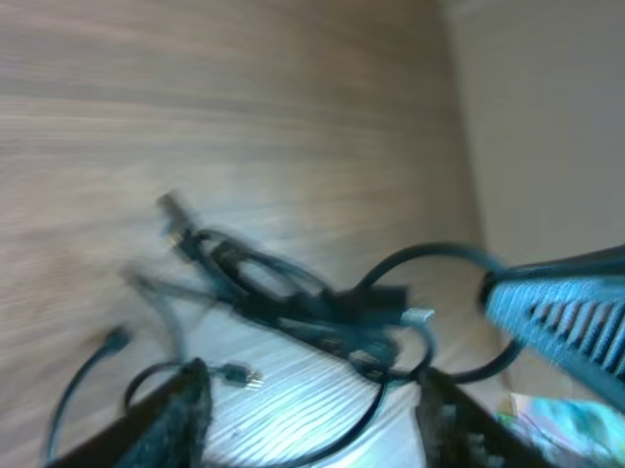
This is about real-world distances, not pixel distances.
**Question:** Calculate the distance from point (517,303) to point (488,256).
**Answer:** Approximately 0.742 m

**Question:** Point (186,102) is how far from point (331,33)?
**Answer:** Approximately 0.260 m

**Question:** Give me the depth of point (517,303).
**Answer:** Approximately 0.158 m

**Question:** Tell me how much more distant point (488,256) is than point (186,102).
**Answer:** Approximately 0.452 m

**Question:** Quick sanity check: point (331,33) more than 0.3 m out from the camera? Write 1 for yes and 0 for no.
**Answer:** 1

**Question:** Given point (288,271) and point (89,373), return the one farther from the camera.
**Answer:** Point (288,271)

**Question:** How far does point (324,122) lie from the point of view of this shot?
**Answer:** Approximately 0.530 m

